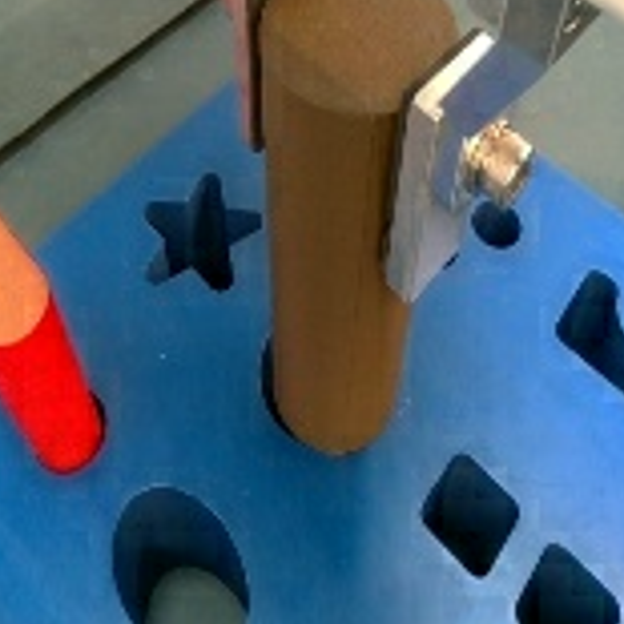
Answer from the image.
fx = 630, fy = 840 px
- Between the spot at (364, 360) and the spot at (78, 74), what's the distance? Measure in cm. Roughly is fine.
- Taking depth into account, the spot at (364, 360) and the spot at (78, 74) are 25 centimeters apart.
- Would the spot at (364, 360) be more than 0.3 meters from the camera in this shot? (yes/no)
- No
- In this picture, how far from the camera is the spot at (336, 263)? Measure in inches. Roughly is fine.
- The spot at (336, 263) sits 5 inches from the camera.
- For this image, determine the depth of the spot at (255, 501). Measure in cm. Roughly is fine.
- The distance between the lens and the spot at (255, 501) is 19 centimeters.
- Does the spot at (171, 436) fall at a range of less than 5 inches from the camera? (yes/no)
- No
